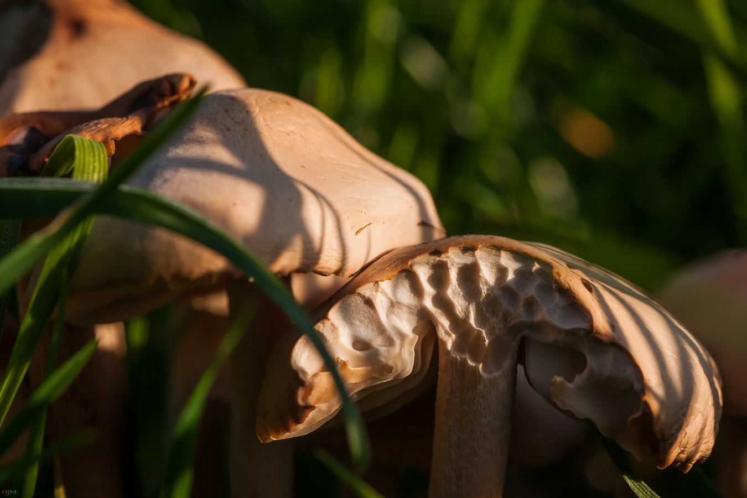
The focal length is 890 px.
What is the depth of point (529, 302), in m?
0.084
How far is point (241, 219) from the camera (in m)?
0.079
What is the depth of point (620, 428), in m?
0.083
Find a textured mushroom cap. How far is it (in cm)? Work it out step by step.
Pixel: (488, 325)
Edge pixels: (287, 337), (712, 363)
Size in the image = √((712 − 287)² + (363 − 337)²) = 426 px
Physical size ≈ 4.0 cm
Depth = focal length × physical size ÷ size in the image = 890 × 4.0 ÷ 426 = 8.4 cm
